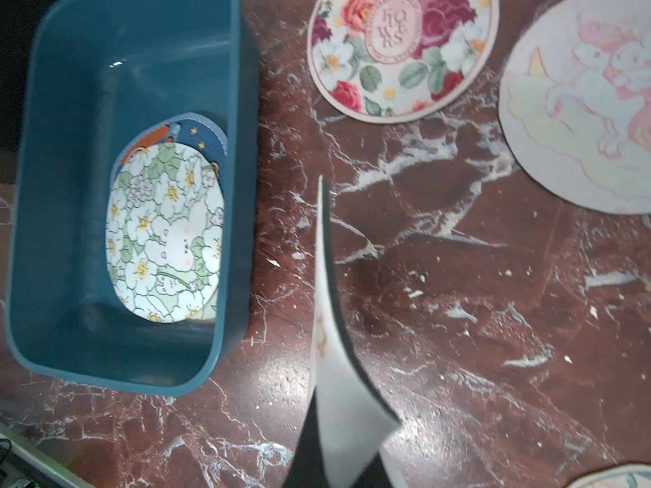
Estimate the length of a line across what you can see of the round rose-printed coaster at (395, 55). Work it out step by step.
Physical size ~ 16.9 cm
Edge pixels: (308, 61), (485, 61)
Size in the image = 485 - 308 = 177 px
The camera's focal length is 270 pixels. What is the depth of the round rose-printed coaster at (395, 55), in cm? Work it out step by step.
Depth = focal length * physical size / size in the image = 270 * 16.9 / 177 = 25.8 cm
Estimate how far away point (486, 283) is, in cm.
23.6
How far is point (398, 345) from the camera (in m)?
0.250
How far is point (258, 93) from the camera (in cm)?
28.1
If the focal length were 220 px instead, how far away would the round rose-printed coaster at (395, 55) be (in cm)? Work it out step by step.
Depth = focal length * physical size / size in the image = 220 * 16.9 / 177 = 21.0 cm
